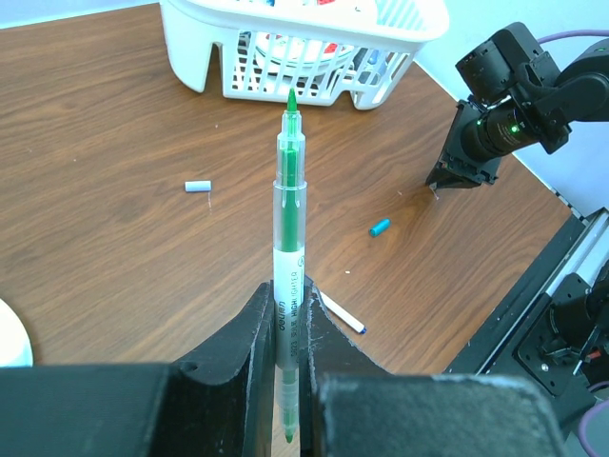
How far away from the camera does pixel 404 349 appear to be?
435 millimetres

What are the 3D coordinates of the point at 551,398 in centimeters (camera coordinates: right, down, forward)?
(29.5, 20.4, 44.9)

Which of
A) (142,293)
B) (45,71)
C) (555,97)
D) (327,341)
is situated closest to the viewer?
(327,341)

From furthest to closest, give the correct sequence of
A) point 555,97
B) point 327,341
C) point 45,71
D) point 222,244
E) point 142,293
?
1. point 45,71
2. point 222,244
3. point 142,293
4. point 555,97
5. point 327,341

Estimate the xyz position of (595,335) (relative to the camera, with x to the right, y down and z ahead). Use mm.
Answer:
(345, 126, 444)

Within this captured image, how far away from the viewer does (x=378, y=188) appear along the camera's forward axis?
54.5 cm

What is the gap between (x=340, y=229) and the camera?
1.609ft

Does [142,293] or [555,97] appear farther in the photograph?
[142,293]

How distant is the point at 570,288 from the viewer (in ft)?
1.793

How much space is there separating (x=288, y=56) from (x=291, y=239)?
436mm

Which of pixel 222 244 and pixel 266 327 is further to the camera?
pixel 222 244

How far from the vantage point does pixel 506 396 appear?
0.113 feet

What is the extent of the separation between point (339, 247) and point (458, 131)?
21.4cm

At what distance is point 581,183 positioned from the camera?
0.672 meters

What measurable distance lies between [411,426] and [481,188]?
644mm

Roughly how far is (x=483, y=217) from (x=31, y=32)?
2.307 ft

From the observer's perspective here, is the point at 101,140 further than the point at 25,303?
Yes

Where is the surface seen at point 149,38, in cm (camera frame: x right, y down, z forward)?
(-24.4, -29.3, 55.8)

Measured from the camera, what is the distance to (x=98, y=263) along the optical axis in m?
0.384

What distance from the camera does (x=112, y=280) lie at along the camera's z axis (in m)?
0.381

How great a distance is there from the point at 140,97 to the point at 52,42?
145 mm

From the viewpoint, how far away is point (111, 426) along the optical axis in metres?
0.032

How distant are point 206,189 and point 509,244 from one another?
0.455m
